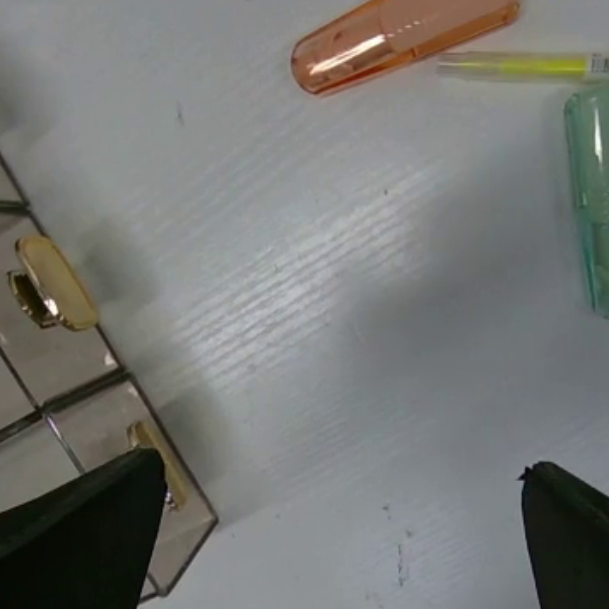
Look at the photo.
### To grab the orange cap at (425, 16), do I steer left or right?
Right

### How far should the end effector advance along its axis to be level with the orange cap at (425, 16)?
Roughly 172 mm

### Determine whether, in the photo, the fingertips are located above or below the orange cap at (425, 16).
Below

